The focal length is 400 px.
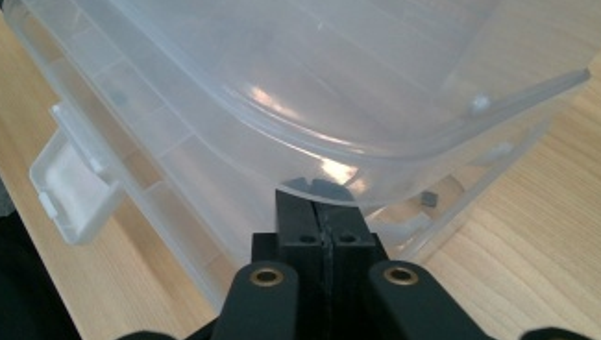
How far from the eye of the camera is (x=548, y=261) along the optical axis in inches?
10.17

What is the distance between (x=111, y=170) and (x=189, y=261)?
69 millimetres

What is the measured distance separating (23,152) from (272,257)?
0.34 m

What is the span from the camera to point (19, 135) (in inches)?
13.47

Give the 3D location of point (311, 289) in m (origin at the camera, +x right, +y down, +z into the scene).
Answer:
(0.002, 0.024, 0.081)

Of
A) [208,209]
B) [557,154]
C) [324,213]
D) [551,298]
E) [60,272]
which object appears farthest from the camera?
[557,154]

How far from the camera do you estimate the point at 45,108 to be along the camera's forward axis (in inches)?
14.09

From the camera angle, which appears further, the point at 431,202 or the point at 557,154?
the point at 557,154

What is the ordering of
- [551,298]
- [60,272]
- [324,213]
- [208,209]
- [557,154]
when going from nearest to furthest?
[324,213]
[208,209]
[551,298]
[60,272]
[557,154]

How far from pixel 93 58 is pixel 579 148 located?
0.33 metres

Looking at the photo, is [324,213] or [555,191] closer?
[324,213]

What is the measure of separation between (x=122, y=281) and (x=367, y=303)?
0.783 ft

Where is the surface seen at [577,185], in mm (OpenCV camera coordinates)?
(191, 11, 287)

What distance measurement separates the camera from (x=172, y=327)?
0.801 feet

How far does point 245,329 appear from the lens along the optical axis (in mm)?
57

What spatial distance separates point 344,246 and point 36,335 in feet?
0.88

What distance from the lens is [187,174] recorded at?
0.543ft

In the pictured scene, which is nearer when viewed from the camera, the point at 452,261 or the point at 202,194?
the point at 202,194

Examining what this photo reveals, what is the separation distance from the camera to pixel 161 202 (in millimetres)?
176

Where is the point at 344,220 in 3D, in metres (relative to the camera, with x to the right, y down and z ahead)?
(0.010, 0.011, 0.091)

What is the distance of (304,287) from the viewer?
81 millimetres

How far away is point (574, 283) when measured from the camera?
25.0cm

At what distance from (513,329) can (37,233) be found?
1.076 ft
